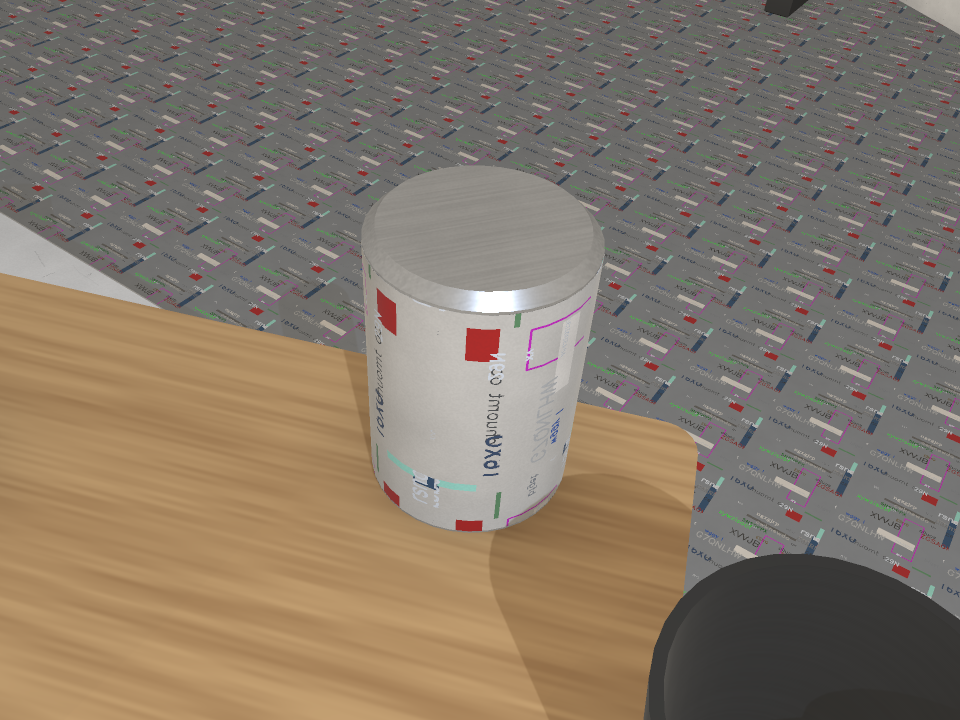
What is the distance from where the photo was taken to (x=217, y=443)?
1.104ft

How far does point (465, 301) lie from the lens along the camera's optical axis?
23.8cm

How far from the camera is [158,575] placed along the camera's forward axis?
0.293 meters

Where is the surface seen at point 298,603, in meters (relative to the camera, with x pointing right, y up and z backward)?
(-0.060, -0.081, -0.288)

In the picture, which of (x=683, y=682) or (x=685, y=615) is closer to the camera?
(x=685, y=615)

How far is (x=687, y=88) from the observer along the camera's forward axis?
8.651 feet

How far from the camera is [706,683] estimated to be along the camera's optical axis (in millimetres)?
216

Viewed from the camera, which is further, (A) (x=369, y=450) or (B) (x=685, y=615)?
(A) (x=369, y=450)

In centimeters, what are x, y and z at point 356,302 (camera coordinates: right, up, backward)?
(-25.9, 12.1, -182.3)

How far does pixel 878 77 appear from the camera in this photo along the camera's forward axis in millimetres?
2766

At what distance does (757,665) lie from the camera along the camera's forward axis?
217mm

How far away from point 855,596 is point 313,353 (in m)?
0.245

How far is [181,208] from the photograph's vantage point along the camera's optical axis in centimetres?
203.8

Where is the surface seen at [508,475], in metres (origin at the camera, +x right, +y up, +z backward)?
(0.009, -0.038, -0.289)

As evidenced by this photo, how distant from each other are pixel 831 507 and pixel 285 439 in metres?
1.357

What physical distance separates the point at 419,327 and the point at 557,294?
0.132ft

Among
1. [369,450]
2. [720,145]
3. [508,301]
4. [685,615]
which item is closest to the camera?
[685,615]

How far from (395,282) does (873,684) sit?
158 mm

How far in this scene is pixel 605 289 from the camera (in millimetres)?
1900

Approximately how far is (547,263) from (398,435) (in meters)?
0.079

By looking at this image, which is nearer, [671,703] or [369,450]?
[671,703]

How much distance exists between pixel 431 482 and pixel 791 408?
1.502m

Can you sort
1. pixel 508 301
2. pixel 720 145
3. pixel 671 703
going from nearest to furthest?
pixel 671 703 → pixel 508 301 → pixel 720 145
